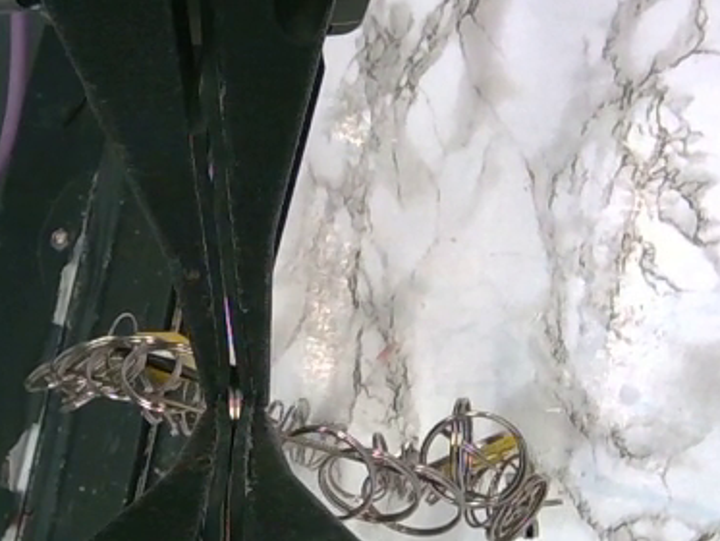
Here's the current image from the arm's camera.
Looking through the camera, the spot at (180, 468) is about 11 cm away.
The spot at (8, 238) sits 43 cm from the camera.
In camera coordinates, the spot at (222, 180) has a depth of 12 cm.
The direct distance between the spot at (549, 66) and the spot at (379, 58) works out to 9 cm.
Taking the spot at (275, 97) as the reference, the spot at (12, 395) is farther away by 30 cm.
